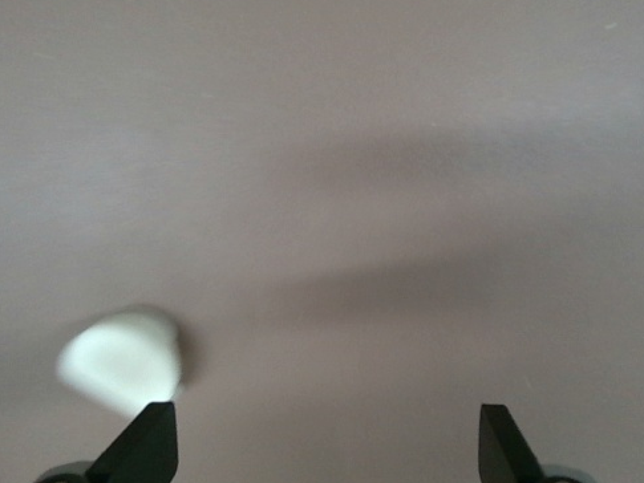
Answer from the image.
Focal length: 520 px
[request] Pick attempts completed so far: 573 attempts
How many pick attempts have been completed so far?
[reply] 573 attempts
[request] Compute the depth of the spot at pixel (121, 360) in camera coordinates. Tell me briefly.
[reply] The depth at the spot at pixel (121, 360) is 291 millimeters.
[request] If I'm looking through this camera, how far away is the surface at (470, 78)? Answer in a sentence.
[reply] The distance from the camera to the surface at (470, 78) is 316 millimeters.
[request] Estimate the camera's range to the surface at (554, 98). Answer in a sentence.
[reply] From where the picture was taken, the surface at (554, 98) is about 322 millimeters away.
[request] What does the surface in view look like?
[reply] Plain, smooth, greyish-brown surface
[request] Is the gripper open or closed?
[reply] Open
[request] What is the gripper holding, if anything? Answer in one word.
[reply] Nothing
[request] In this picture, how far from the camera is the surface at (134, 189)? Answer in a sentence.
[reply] Looking through the camera, the surface at (134, 189) is about 309 millimeters away.
